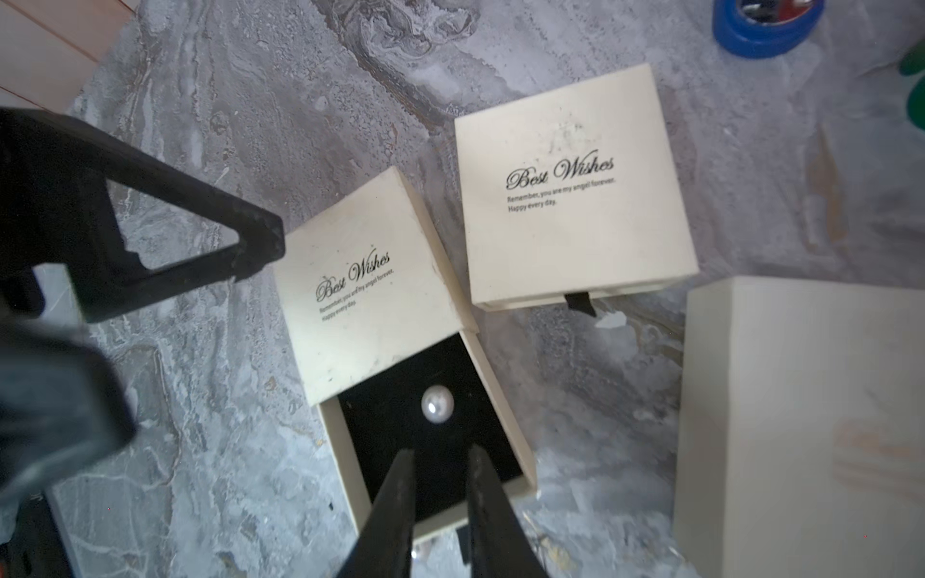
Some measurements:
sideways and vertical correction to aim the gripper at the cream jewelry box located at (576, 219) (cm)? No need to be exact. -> 5 cm to the right, then 5 cm up
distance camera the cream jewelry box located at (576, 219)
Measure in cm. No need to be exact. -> About 12 cm
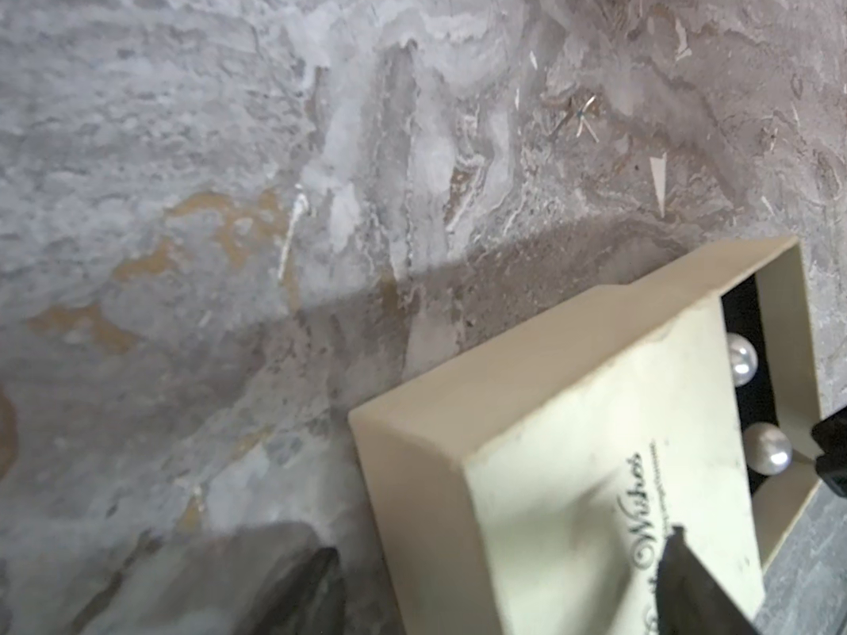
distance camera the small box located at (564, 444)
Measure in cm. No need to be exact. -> About 9 cm
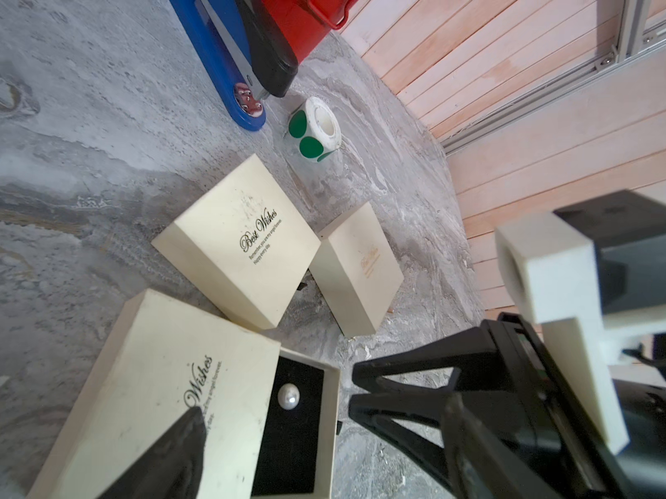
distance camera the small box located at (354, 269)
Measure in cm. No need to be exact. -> About 24 cm
